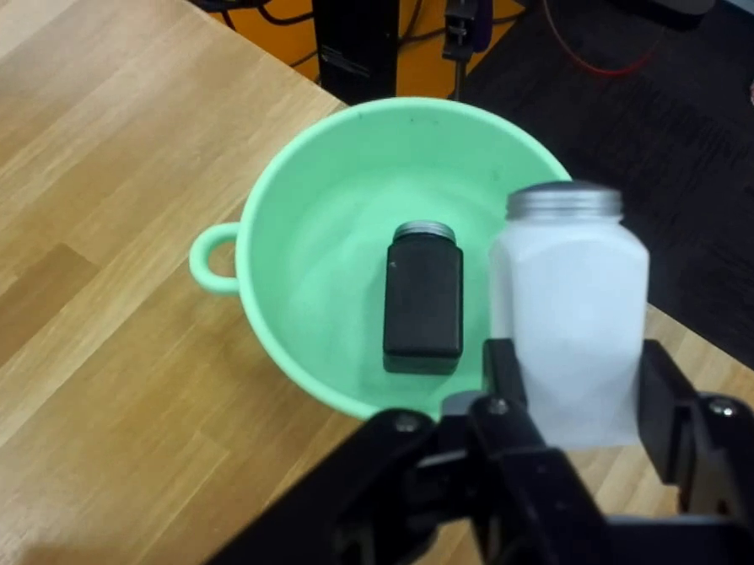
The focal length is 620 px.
I'm curious how wide the seasoning bottle near (573, 287) is.
0.040 m
Estimate the real-world distance between the black bottle near (423, 295) and the bowl near (304, 252).
0.076 m
Whats the length of the seasoning bottle near (573, 287)
0.070 m
